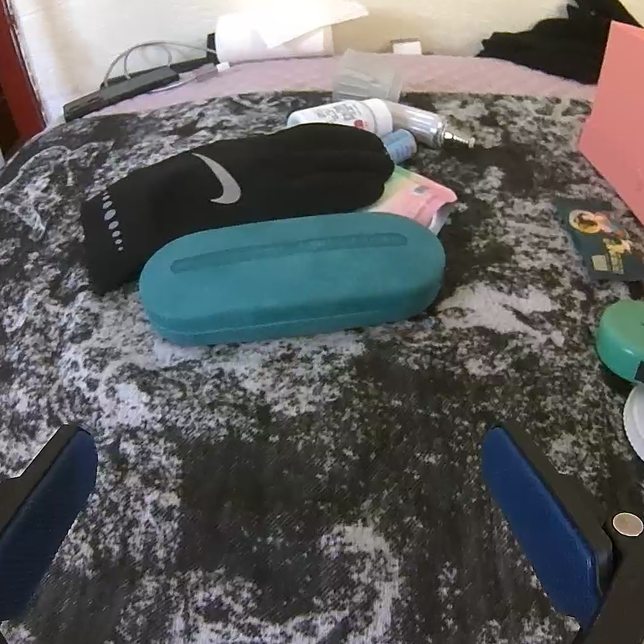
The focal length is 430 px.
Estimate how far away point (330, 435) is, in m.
0.182
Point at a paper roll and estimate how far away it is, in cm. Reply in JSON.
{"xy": [268, 35], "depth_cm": 49.8}
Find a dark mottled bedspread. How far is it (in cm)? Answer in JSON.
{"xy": [268, 429], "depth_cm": 18.6}
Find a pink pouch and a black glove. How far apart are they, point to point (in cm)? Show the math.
Pink pouch: pixel (421, 194), depth: about 26.9 cm
Black glove: pixel (243, 187), depth: about 26.4 cm
Difference across the image: about 11.5 cm
Depth difference = 26.9 - 26.4 = 0.5 cm
Total distance = sqrt(difference across the image^2 + depth difference^2) = sqrt(11.5^2 + 0.5^2) = 11.5 cm
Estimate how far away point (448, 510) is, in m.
0.153
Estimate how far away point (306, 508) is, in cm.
16.0
